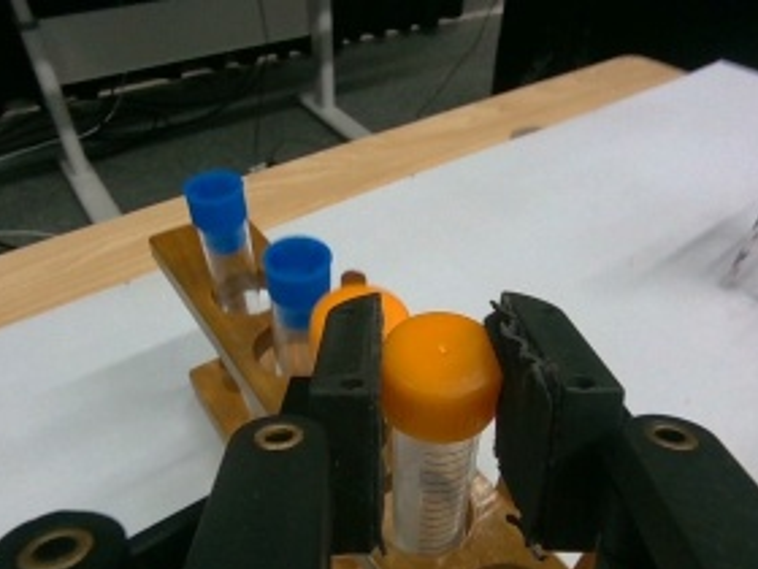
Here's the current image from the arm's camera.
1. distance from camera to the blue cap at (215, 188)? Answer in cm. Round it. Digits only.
16
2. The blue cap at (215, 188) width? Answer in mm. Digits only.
14
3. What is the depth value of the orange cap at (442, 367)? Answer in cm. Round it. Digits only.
8
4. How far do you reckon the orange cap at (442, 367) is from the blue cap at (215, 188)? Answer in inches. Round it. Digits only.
4
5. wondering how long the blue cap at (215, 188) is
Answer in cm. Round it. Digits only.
2
